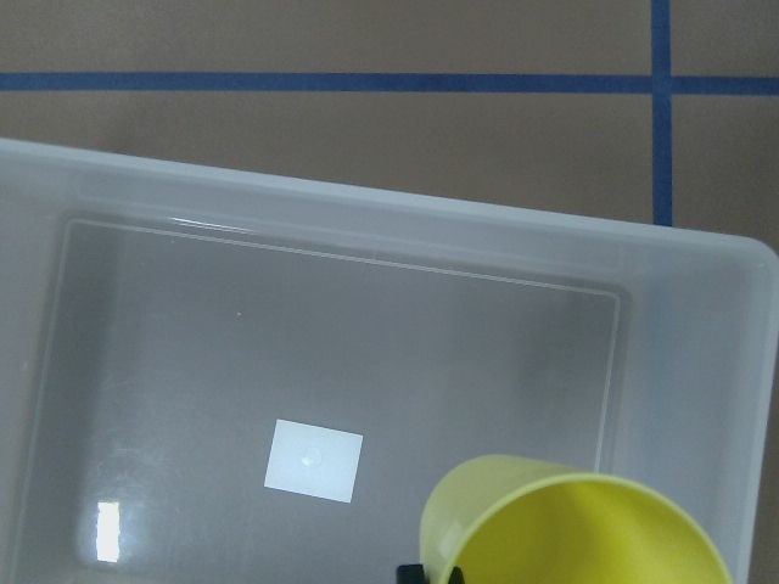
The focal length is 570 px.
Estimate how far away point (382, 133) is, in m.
0.29
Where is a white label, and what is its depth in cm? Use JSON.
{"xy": [314, 460], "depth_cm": 28.7}
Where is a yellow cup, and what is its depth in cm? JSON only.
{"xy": [572, 529], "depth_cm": 21.4}
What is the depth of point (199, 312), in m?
0.29
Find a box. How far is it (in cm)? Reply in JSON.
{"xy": [366, 202], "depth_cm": 19.6}
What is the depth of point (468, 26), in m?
0.30
